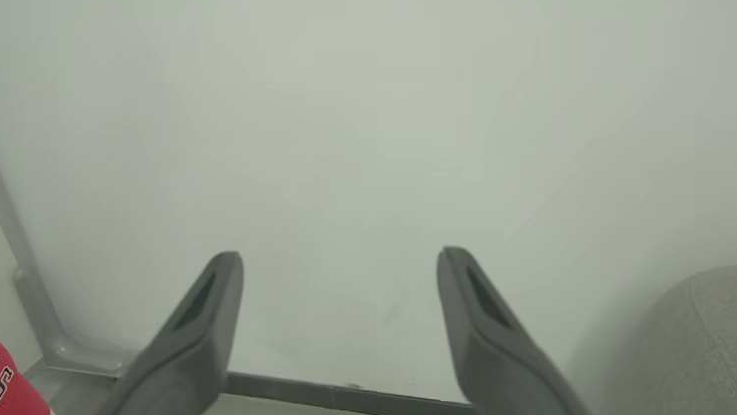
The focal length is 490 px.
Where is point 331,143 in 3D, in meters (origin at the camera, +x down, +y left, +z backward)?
(-0.073, 0.042, -0.571)

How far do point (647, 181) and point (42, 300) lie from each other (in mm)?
865

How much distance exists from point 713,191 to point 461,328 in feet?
1.703

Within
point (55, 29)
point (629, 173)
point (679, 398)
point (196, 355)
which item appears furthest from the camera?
point (55, 29)

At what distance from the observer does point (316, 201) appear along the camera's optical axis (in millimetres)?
606

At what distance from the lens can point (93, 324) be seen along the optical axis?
0.792 metres

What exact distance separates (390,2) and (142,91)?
12.48 inches

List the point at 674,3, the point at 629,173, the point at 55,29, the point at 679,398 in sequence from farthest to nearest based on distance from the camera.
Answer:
the point at 55,29
the point at 629,173
the point at 674,3
the point at 679,398

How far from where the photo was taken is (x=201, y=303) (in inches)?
3.59

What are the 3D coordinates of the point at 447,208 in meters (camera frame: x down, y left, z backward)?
(0.002, -0.088, -0.573)

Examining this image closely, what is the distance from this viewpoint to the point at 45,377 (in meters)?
0.768

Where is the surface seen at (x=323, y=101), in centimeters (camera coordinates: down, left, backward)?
(-11.7, 4.9, -55.3)

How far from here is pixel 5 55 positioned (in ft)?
2.016

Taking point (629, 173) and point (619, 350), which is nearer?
point (629, 173)

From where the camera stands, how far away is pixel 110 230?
697mm

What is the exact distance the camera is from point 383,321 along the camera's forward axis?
65.8 centimetres

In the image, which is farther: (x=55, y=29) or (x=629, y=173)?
(x=55, y=29)

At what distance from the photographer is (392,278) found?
2.056 feet

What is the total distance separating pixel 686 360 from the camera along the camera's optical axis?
1.335 feet

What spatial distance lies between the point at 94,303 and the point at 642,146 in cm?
78.9

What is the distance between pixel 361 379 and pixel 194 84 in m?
0.462

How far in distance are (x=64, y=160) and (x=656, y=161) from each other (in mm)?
723

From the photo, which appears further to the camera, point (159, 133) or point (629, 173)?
point (159, 133)
